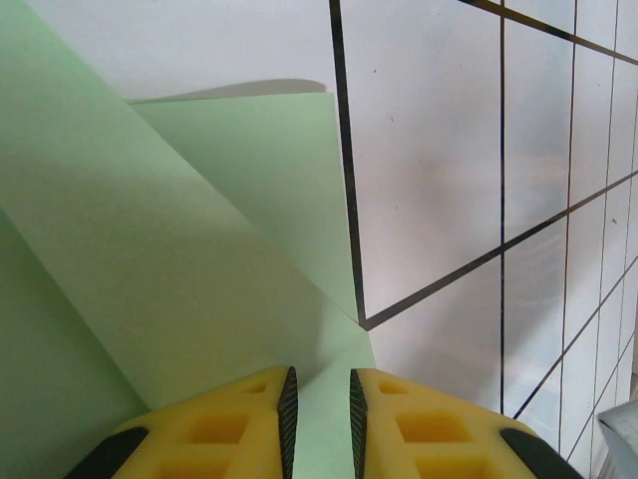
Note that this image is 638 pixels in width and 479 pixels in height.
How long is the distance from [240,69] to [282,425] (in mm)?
72

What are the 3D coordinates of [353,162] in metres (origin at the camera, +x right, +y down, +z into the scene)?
(0.010, -0.022, 0.107)

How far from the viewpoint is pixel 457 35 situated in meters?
0.138

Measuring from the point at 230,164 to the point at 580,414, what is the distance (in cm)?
37.3

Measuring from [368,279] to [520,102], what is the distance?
0.415 ft

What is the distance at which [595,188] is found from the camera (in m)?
0.289

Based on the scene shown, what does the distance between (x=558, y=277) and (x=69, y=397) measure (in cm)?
26.5

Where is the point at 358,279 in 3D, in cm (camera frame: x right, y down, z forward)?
(1.2, 1.1, 11.3)

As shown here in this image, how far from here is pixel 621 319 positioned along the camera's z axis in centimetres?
41.3

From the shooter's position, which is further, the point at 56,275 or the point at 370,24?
the point at 370,24

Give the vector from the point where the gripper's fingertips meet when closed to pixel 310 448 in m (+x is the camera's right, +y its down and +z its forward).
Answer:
(-0.003, 0.020, 0.009)

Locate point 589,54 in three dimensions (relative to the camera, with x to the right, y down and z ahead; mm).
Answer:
(173, -119, 248)

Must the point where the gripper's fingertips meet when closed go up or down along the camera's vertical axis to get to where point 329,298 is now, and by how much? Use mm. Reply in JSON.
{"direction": "up", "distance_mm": 19}

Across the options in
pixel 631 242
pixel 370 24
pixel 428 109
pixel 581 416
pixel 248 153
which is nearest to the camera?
pixel 248 153

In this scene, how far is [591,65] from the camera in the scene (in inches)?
9.90

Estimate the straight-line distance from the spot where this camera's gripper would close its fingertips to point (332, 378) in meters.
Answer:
0.014

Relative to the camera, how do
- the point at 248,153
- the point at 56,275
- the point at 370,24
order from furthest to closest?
1. the point at 370,24
2. the point at 248,153
3. the point at 56,275

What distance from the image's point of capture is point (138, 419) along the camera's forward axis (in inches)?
2.65

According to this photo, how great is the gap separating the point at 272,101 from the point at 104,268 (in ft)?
0.162

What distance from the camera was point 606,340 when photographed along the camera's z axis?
370 mm

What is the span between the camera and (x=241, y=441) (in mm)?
60

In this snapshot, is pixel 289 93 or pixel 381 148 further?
pixel 381 148

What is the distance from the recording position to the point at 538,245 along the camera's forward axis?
0.708 ft

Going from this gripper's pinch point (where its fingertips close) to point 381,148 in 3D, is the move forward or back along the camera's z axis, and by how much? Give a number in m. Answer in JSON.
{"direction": "forward", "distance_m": 0.021}

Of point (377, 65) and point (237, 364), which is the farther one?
point (377, 65)

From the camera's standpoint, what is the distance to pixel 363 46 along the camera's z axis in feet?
0.347
